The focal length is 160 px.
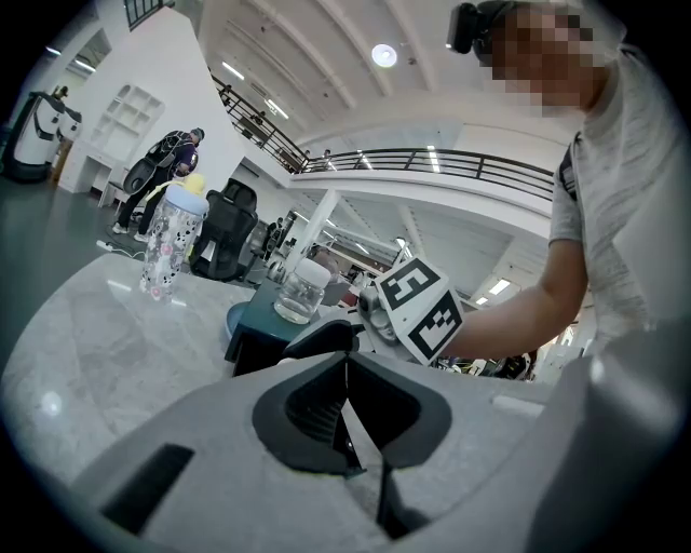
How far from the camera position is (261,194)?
4.666 m

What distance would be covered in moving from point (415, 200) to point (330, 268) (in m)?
1.649

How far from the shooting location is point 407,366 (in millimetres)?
80

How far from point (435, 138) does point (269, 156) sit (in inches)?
175.34

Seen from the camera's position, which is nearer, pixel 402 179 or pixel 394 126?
pixel 402 179

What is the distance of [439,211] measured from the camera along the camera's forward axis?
2.121 meters

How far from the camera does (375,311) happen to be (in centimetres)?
16.7

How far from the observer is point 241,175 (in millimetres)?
3983

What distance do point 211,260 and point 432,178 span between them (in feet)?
9.508

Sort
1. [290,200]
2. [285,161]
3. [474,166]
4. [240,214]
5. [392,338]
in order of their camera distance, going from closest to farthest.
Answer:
[392,338], [240,214], [474,166], [285,161], [290,200]

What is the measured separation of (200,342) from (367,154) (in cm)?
453.9

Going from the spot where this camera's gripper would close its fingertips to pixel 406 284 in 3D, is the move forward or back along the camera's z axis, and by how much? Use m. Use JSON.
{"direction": "forward", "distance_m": 0.036}

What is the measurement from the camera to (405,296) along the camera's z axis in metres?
0.136

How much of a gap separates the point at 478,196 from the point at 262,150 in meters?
5.323

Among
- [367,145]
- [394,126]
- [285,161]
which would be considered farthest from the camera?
[285,161]

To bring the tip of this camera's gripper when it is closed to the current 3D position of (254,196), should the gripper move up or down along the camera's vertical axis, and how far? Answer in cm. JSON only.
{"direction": "up", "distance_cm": 67.5}

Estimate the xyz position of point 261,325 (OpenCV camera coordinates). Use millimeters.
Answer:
(-116, 70, 205)

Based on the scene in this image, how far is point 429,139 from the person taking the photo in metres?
2.748

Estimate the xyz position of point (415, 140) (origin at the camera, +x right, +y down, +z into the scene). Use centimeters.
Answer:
(157.6, -307.2, 294.4)

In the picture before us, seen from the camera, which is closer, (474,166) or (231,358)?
(231,358)

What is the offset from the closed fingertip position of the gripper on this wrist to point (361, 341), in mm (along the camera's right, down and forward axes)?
(8, 16, 52)

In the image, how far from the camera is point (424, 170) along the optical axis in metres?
2.533

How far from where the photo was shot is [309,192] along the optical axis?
4433 mm

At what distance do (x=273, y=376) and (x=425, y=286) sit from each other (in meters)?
0.124

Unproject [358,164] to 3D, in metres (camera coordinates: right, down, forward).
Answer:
(0.311, -2.702, 3.539)

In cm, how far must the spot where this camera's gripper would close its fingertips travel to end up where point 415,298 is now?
6.1

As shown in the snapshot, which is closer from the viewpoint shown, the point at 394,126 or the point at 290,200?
the point at 394,126
